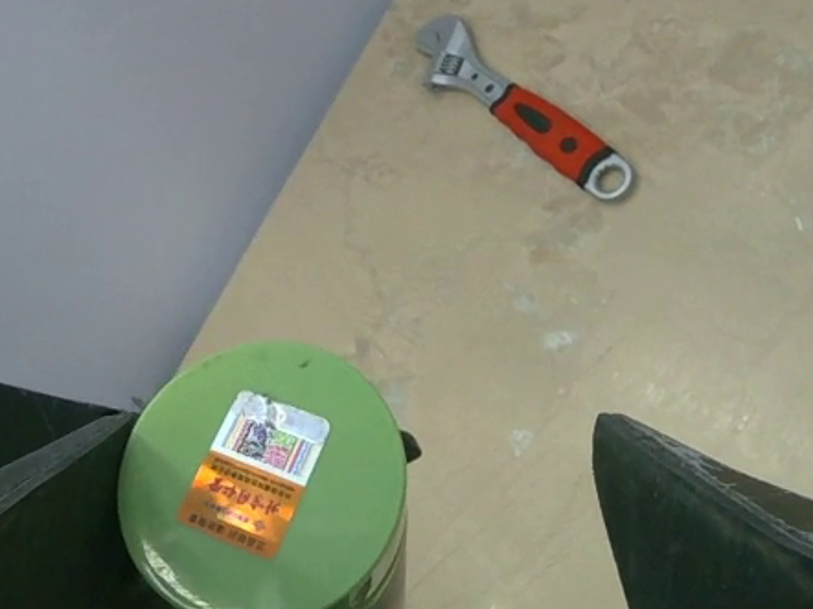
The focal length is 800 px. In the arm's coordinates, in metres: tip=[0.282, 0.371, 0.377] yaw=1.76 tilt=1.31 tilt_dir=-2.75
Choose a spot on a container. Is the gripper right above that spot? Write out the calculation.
Container: at (263, 470)
Where the gripper would land: (365, 415)
Gap right in the picture ≈ -0.004 m
Gap up in the picture ≈ -0.014 m
Picture right, in the arm's axes = (cos(yaw), sin(yaw)) = (cos(1.76), sin(1.76)) = (-0.188, 0.982)
Picture up, in the arm's axes = (-sin(yaw), cos(yaw)) = (-0.982, -0.188)
Move = gap right · picture right + gap up · picture up = -0.004 · (-0.188, 0.982) + (-0.014) · (-0.982, -0.188) = (0.014, -0.001) m
Target = tip + move = (0.282, 0.371) + (0.014, -0.001) = (0.296, 0.370) m
Length of the move = √(0.014² + (-0.001)²) = 0.014 m
Lined up (within 0.02 m)? 0.014 < 0.02, so yes
